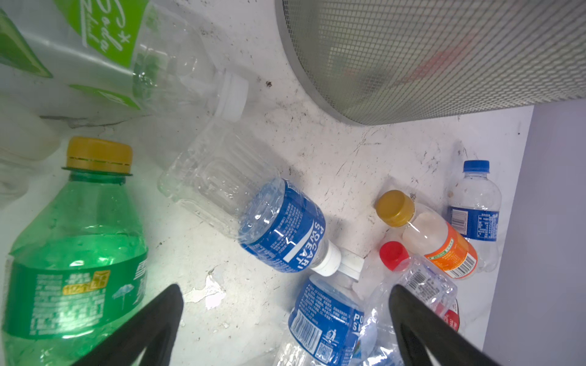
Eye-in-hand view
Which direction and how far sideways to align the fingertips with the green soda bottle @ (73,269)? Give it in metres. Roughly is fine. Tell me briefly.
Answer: Maybe 0.10 m left.
